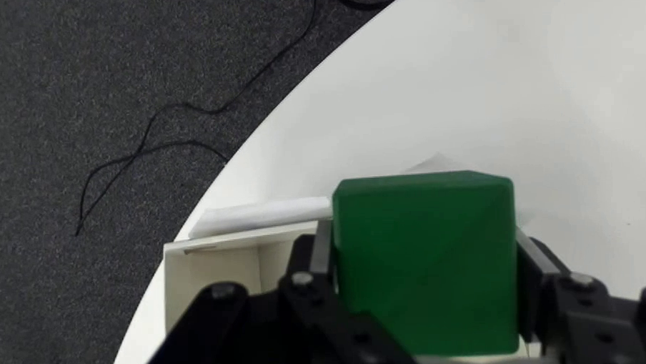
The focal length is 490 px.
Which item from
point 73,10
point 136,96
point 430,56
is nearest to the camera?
point 430,56

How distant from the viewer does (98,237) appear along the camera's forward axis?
1459 mm

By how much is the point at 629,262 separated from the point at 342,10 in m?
1.02

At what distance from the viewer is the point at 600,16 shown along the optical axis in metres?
0.28

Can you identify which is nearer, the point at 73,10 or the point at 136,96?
the point at 136,96

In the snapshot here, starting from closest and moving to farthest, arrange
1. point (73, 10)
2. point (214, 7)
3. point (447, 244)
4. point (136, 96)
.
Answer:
point (447, 244), point (214, 7), point (136, 96), point (73, 10)

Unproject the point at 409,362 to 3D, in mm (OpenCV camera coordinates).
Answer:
(16, 33, 88)

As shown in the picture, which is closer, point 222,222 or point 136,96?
point 222,222

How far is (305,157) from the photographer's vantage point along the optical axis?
353 millimetres

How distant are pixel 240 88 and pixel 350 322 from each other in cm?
123.2

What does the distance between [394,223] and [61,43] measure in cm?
174.3

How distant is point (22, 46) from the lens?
1.67 m

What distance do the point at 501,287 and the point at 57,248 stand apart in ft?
5.44

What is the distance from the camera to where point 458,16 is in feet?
1.04

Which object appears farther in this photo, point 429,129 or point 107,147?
point 107,147

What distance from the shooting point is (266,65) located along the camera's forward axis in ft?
4.12

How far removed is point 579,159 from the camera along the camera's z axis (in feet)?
0.92

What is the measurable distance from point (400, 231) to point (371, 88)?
206 millimetres

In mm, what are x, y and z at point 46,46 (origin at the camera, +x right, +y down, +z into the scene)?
(-913, -449, 1615)

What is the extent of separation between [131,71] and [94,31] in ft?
0.71

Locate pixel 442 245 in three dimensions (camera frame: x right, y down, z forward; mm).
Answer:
(35, 19, 145)

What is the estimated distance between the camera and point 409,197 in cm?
14.6

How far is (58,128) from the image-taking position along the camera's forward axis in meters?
1.56
